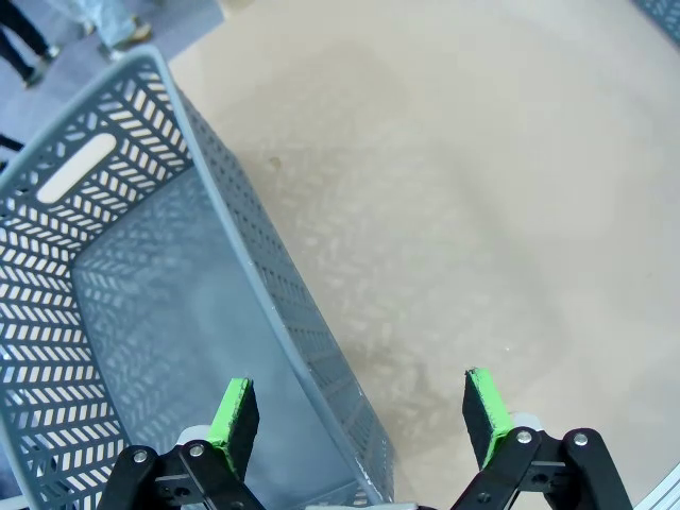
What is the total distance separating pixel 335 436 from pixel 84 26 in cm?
264.4

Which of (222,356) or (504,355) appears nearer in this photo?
(504,355)

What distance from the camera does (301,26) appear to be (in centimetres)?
32.2

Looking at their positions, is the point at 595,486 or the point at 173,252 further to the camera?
the point at 173,252

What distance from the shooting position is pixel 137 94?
212 mm

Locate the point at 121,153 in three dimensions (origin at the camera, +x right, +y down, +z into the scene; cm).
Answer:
(-16.2, -7.6, 24.8)

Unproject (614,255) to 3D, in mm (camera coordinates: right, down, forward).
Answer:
(204, -1, 235)

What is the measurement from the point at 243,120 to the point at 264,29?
10.9cm

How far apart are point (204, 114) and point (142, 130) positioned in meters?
0.090

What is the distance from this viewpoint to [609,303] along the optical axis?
231 mm

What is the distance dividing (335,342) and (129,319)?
0.583ft

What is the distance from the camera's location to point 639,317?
223 mm

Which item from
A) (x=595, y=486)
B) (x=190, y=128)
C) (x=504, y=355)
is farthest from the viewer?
(x=504, y=355)

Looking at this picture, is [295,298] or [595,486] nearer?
[595,486]

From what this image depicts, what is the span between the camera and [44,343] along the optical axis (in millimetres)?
239

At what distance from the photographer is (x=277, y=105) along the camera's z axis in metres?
0.308

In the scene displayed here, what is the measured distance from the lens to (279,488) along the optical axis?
24.4cm

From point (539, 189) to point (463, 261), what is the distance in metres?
0.081

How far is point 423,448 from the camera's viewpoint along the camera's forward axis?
0.238 metres

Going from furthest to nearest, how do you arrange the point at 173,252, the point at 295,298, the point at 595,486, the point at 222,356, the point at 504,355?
the point at 173,252
the point at 222,356
the point at 504,355
the point at 295,298
the point at 595,486

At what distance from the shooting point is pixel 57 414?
0.705ft

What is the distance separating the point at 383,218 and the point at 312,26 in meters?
0.204

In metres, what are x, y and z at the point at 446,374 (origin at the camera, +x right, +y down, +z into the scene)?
(0.072, 0.080, 0.245)
